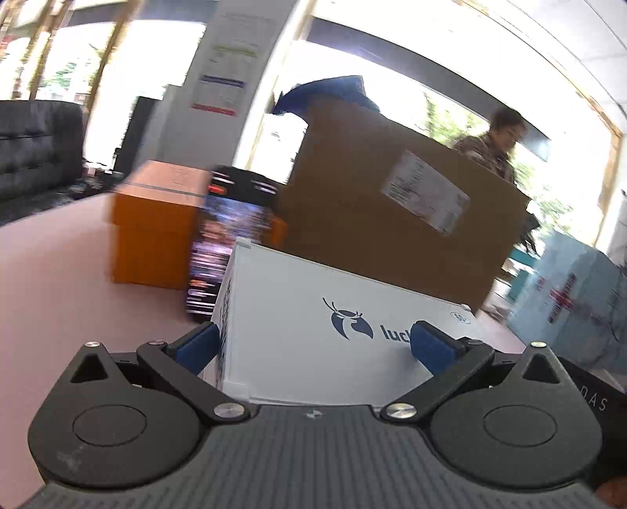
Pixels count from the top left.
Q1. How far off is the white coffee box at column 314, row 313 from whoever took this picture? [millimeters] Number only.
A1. 140

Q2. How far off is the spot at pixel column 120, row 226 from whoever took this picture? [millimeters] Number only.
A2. 286

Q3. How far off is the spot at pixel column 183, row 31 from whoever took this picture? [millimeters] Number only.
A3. 2138

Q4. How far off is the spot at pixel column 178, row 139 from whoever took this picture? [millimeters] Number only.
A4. 1561

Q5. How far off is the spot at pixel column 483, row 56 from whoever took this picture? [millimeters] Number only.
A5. 2145

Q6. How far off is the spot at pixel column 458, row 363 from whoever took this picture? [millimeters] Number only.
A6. 80

